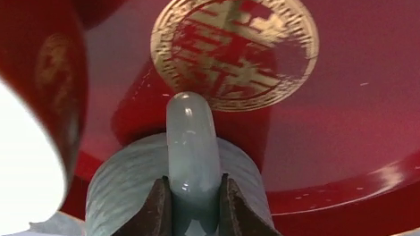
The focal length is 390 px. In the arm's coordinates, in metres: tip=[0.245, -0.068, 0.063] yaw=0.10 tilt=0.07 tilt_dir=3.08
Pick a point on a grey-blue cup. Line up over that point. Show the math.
Grey-blue cup: pixel (120, 186)
Spot straight below the gripper: (196, 181)
Gap right in the image ≈ -0.037 m
Gap up in the image ≈ -0.028 m
Image right, in the arm's axes = (cos(yaw), sin(yaw)) = (cos(0.10), sin(0.10)) = (0.995, 0.100)
Image up, in the arm's axes = (-sin(yaw), cos(yaw)) = (-0.100, 0.995)
Move = gap right × image right + gap up × image up = -0.037 × (0.995, 0.100) + (-0.028) × (-0.100, 0.995) = (-0.034, -0.032) m
New position = tip + move = (0.245, -0.068) + (-0.034, -0.032) = (0.211, -0.100) m
Distance to move = √((-0.034)² + (-0.032)²) = 0.047 m
Lined up before moving (within 0.02 m)? 0.047 ≥ 0.02, so no
